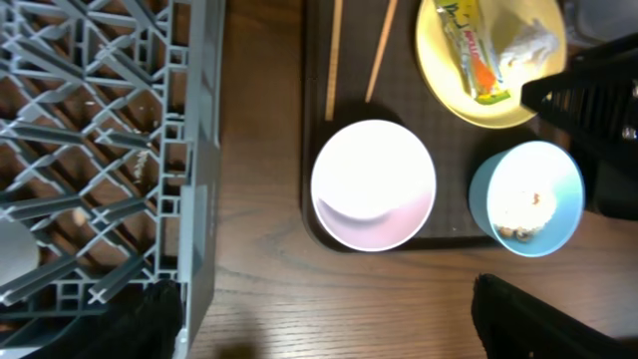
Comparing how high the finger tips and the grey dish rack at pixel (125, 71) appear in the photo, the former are lower.
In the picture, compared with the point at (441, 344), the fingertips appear higher.
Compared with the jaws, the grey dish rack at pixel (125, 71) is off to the left.
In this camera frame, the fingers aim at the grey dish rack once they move up.
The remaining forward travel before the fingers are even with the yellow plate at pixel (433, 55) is 30.2 cm.
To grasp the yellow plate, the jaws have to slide right.
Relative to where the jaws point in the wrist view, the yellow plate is 4.0 cm up.
